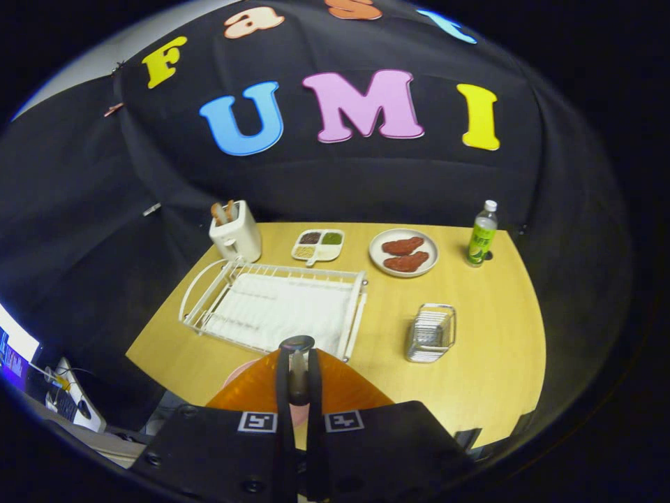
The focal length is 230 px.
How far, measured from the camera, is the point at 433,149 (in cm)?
66.3

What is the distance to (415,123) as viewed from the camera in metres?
0.609

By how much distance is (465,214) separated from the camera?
80.3 centimetres

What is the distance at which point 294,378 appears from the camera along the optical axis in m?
0.102

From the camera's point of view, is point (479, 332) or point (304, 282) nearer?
point (479, 332)

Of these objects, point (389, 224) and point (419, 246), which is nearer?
point (419, 246)

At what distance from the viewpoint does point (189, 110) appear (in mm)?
595

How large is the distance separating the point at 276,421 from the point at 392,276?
22.56 inches

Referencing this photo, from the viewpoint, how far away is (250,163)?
77.1cm

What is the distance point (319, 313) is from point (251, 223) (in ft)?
1.386

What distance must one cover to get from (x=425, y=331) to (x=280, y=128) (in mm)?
805

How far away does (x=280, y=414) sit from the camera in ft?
0.211

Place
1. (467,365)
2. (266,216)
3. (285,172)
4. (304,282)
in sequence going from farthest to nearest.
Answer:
(266,216) > (285,172) > (304,282) > (467,365)

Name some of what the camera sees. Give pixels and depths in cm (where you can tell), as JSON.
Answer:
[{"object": "toaster", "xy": [236, 235], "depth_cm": 60.9}, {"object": "wire basket", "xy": [430, 332]}, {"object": "dish rack", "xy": [274, 307], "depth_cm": 53.7}, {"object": "small divided tray", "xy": [318, 246], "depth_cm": 73.3}, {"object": "desk", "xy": [497, 362]}, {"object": "orange plate", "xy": [260, 391], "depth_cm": 8.1}]

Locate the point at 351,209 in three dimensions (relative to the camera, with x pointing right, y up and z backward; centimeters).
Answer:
(6.6, 18.7, -87.1)

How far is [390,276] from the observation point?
0.604 metres

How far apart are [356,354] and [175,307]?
22.21 inches

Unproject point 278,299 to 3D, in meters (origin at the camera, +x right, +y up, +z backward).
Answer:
(-0.141, -0.140, -0.557)
